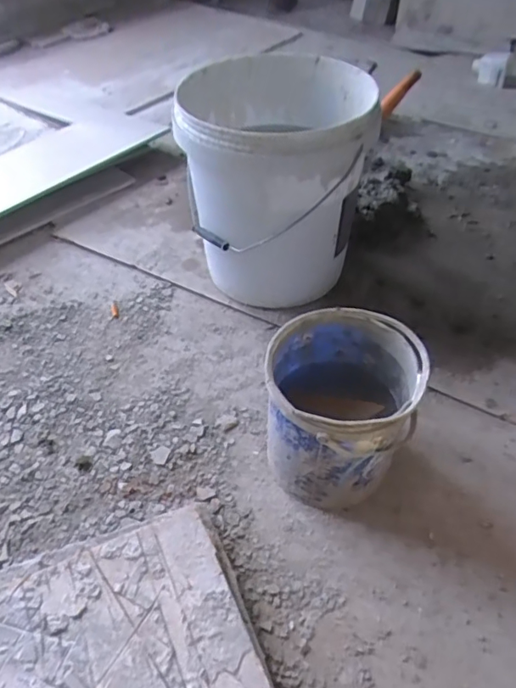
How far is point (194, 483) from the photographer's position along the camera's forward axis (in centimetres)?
68.1

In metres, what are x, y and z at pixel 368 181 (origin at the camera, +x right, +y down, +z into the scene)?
(0.220, -0.323, 1.026)

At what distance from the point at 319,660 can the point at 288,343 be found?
346mm

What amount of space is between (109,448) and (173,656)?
289mm

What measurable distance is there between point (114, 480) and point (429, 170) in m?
0.926

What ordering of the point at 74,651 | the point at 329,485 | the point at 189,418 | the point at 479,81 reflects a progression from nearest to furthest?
the point at 74,651, the point at 329,485, the point at 189,418, the point at 479,81

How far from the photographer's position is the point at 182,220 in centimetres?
105.1

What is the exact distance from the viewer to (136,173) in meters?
1.164

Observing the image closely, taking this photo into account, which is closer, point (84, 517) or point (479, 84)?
point (84, 517)

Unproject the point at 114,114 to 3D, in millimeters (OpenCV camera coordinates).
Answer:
(-356, -570, 1289)

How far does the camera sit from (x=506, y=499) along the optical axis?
66.7 centimetres

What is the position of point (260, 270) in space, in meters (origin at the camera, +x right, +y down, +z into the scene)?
(0.005, -0.115, 0.809)

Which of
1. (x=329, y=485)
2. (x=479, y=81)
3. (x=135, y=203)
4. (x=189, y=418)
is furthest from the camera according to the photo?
(x=479, y=81)

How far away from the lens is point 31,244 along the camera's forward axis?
101.3cm

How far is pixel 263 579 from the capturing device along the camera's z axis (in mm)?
603

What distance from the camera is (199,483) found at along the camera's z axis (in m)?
0.681

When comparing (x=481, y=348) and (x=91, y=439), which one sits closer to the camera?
(x=91, y=439)

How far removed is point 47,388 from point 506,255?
0.827 meters

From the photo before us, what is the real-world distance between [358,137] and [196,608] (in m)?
0.592

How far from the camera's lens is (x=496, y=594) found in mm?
595

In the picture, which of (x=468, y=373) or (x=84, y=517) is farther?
(x=468, y=373)

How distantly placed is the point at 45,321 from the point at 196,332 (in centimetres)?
25.7

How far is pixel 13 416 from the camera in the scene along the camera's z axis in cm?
74.5
